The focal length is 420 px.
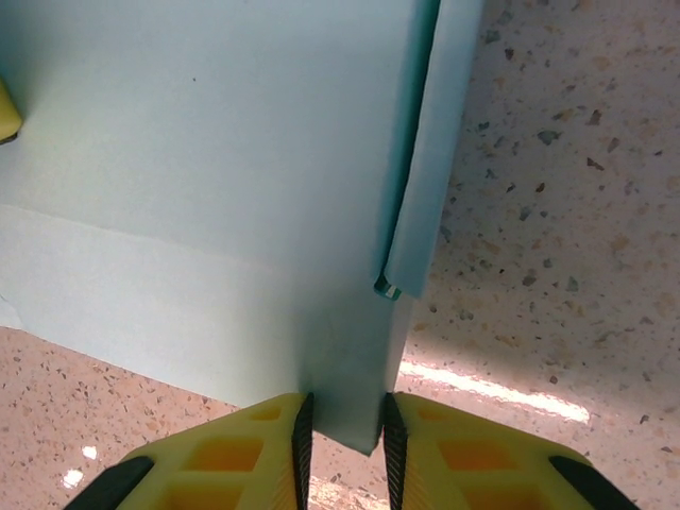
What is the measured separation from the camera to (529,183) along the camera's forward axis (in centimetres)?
10.0

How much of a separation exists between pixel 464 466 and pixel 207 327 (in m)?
0.064

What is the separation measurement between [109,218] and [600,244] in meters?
0.117

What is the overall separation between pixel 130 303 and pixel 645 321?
0.126m

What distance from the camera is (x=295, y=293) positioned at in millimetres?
89

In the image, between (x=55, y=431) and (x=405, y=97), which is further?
(x=55, y=431)

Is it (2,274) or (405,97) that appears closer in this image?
(405,97)

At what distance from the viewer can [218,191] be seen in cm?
8.9

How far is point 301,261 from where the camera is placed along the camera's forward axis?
0.087m

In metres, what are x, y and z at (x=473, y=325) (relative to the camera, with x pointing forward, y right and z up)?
(0.111, 0.035, -0.018)

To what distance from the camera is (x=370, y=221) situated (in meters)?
0.081

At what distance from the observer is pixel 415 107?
76 mm

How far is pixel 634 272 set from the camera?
96mm

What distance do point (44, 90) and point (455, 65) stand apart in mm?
92

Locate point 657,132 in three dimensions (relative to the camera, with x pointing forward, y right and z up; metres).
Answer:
(0.089, 0.068, 0.027)

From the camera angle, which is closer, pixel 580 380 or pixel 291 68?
pixel 291 68

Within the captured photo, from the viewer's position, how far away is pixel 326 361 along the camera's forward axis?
9.2cm

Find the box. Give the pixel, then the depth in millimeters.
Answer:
(203, 139), 88 millimeters
